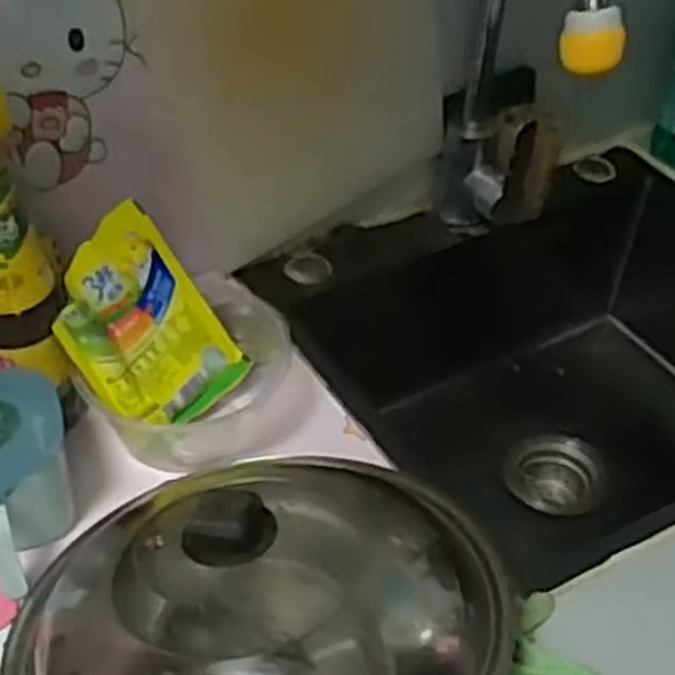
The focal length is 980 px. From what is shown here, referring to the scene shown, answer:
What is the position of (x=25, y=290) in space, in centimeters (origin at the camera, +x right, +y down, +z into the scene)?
(-21.6, -3.1, 68.1)

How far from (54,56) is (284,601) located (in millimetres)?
425

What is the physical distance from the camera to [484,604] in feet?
1.955

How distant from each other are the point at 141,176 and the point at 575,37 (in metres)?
0.349

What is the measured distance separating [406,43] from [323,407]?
0.306 meters

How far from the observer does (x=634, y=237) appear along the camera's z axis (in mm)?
1082

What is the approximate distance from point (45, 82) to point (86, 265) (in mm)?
136

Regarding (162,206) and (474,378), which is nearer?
(162,206)

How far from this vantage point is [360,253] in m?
1.110

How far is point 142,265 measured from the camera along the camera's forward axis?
749 millimetres

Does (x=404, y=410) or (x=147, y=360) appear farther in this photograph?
(x=404, y=410)

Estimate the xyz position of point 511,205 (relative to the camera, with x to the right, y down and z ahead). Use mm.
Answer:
(160, -119, 950)

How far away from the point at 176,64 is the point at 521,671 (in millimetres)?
515

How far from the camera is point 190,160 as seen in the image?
839 millimetres

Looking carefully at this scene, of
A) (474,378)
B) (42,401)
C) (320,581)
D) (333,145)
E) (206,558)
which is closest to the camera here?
(206,558)

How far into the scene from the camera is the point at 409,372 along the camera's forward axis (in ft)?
3.809

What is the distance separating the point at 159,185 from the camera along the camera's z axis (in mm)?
842

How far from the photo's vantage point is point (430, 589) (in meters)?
0.612

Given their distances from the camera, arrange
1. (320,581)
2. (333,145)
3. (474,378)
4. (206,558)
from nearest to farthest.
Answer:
1. (206,558)
2. (320,581)
3. (333,145)
4. (474,378)

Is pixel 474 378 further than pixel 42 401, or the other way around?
pixel 474 378

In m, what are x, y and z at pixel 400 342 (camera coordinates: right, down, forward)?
(0.072, 0.009, 1.161)

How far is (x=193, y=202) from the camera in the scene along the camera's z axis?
862 millimetres

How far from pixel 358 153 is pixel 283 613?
0.438 metres
